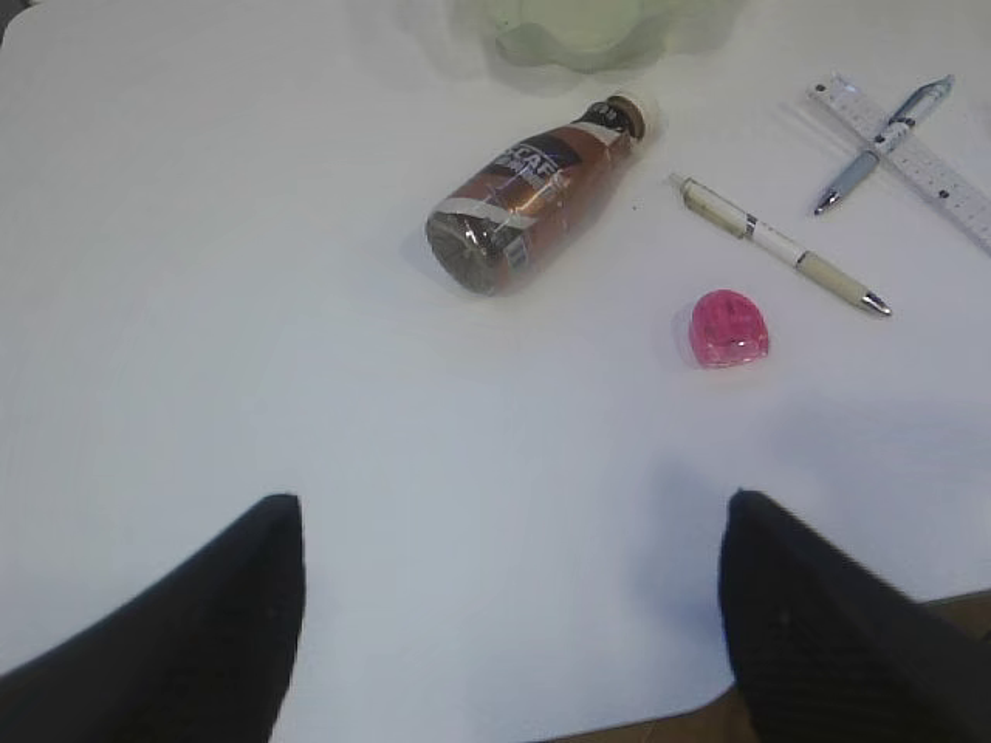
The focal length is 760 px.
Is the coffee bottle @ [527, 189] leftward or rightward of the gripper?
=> Right
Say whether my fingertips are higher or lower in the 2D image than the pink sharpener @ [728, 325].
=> Lower
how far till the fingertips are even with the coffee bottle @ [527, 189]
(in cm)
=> Approximately 31.6 centimetres
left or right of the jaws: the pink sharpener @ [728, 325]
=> Right
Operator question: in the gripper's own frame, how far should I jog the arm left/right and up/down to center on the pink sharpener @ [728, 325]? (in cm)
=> 11.9 centimetres to the right, then 6.3 centimetres down
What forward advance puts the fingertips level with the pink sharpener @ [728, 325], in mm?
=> Approximately 282 millimetres
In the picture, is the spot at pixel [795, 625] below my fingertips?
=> Yes
